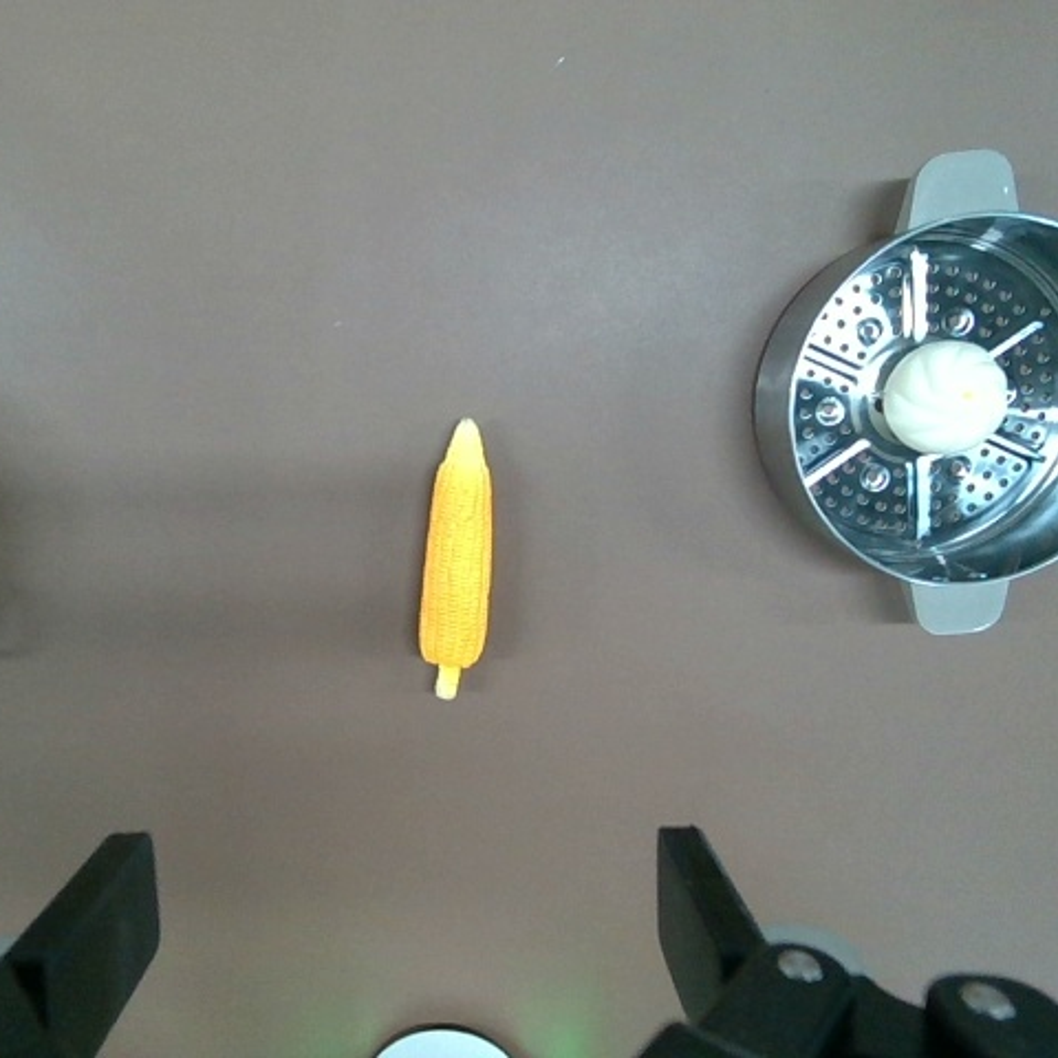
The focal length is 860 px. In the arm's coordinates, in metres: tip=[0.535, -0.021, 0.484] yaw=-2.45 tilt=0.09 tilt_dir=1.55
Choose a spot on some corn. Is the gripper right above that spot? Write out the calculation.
Corn: pixel (457, 538)
Spot straight below the gripper: (481, 500)
Offset right in the image ~ -0.017 m
Offset up in the image ~ -0.027 m
Image right, in the arm's axes = (cos(yaw), sin(yaw)) = (cos(-2.45), sin(-2.45)) = (-0.770, -0.638)
Image up, in the arm's axes = (-sin(yaw), cos(yaw)) = (0.638, -0.770)
Move = offset right * image right + offset up * image up = -0.017 * (-0.770, -0.638) + (-0.027) * (0.638, -0.770) = (-0.004, 0.032) m
Goal = tip + move = (0.535, -0.021) + (-0.004, 0.032) = (0.531, 0.011) m
Length of the move = sqrt((-0.004)**2 + 0.032**2) = 0.032 m
Lined up (within 0.02 m)? 0.032 >= 0.02, so no
